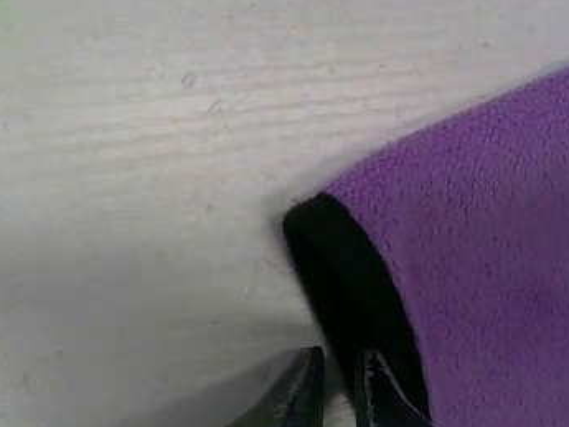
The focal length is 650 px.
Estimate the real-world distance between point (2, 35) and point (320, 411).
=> 0.103 m.
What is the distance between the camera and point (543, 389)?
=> 0.164 m.
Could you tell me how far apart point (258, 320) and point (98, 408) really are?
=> 0.038 m.
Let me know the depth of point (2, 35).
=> 0.136 m.
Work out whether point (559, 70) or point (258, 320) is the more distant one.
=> Point (559, 70).
